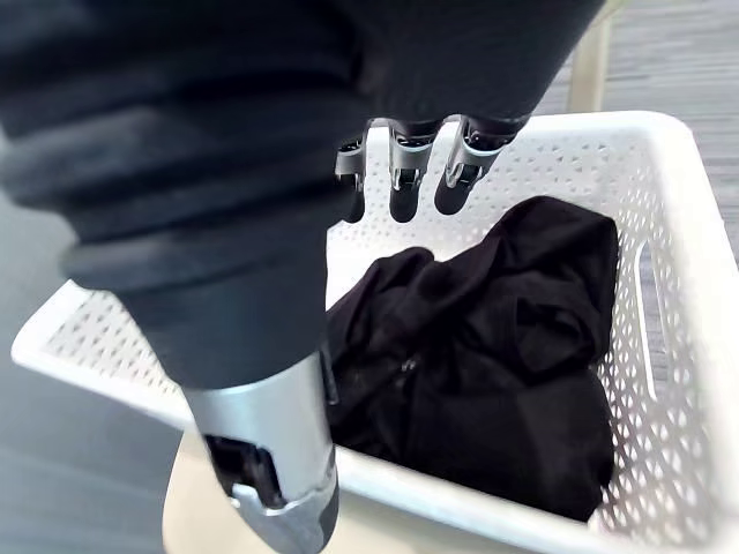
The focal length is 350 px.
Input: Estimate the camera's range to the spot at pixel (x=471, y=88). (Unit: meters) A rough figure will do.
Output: ~0.07 meters.
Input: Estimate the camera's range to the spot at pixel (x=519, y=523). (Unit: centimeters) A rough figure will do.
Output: ~13 centimeters.
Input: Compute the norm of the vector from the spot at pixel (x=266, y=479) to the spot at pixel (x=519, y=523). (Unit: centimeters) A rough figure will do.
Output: ~11 centimeters.
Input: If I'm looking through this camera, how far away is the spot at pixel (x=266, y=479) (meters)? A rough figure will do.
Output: ~0.07 meters.
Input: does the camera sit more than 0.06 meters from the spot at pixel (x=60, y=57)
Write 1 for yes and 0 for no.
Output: 0
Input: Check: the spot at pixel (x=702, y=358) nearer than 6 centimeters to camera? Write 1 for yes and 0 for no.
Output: 0
